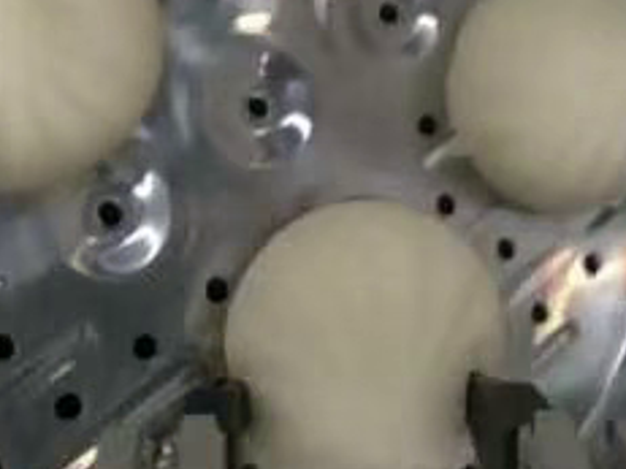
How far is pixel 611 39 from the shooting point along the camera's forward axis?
9.50 inches

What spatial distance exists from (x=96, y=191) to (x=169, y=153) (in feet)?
0.074

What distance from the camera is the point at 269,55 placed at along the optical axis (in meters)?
0.257

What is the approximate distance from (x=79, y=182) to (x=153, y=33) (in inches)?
1.89

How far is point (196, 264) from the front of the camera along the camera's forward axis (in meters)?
0.249

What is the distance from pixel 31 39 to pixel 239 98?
0.234ft

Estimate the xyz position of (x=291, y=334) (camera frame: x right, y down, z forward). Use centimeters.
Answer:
(-0.6, 2.6, 23.5)

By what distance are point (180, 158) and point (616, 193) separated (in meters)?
0.126

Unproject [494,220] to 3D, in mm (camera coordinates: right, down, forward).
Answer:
(56, -4, 273)

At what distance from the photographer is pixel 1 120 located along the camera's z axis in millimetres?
200

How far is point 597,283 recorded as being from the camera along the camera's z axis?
27.8 cm

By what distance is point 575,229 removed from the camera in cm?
27.8

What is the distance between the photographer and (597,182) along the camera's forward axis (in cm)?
25.5

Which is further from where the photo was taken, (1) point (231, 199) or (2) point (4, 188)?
(1) point (231, 199)

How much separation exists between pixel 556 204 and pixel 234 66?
102 mm

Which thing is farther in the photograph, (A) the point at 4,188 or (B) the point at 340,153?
(B) the point at 340,153

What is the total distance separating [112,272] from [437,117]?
0.106m

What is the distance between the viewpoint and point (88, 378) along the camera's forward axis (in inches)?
9.45

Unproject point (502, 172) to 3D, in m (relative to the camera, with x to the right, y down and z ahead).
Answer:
(0.055, -0.018, 0.260)

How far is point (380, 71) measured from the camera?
0.868 ft
